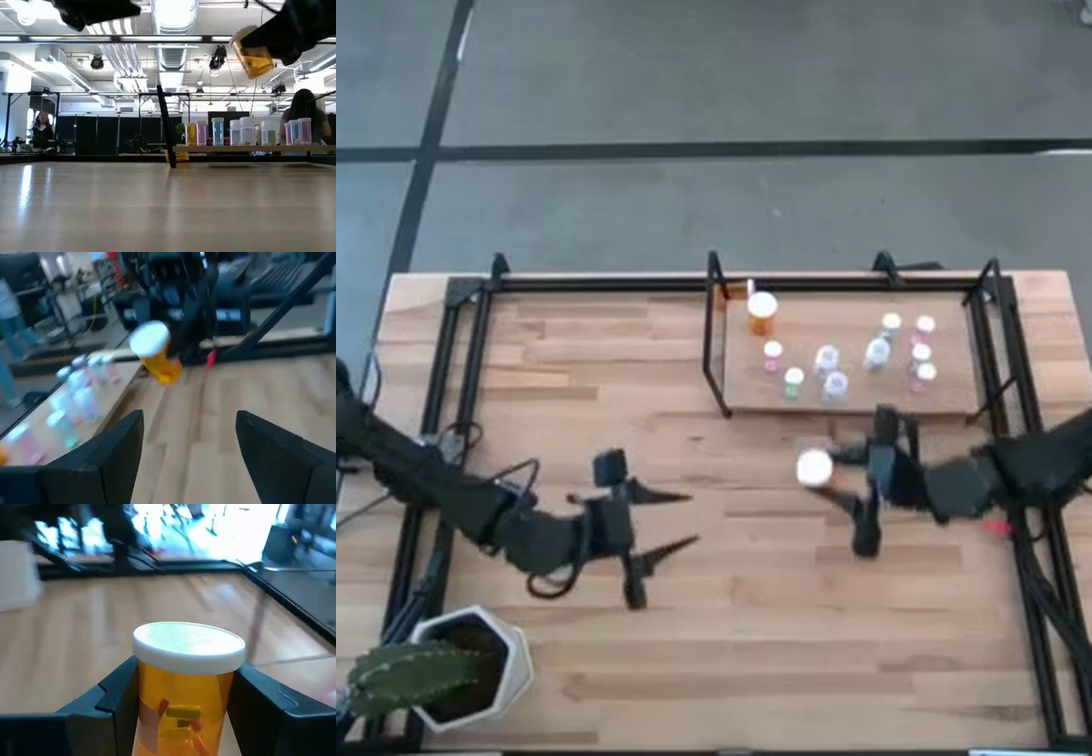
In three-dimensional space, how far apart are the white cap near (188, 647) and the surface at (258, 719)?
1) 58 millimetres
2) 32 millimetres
2
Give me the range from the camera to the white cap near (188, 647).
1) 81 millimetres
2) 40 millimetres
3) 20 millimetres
1
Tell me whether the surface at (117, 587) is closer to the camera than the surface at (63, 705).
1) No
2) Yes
1
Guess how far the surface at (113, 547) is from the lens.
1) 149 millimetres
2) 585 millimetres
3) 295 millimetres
2
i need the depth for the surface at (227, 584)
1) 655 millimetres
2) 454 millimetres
1
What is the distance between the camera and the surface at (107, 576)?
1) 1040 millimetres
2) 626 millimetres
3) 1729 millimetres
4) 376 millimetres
2
